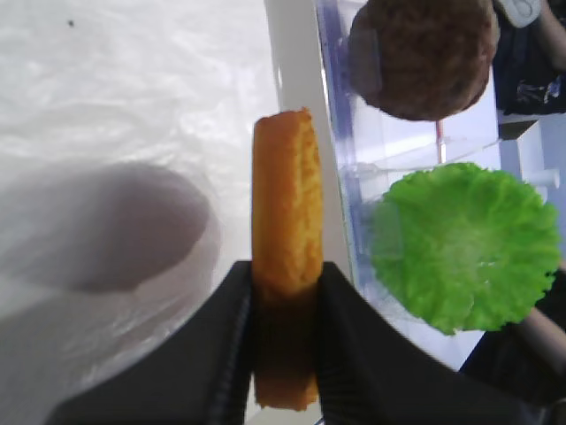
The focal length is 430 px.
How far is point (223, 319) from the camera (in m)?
0.085
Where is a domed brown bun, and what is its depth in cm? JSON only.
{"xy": [433, 52], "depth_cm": 25.4}
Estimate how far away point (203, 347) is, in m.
0.075
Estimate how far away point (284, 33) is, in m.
0.245
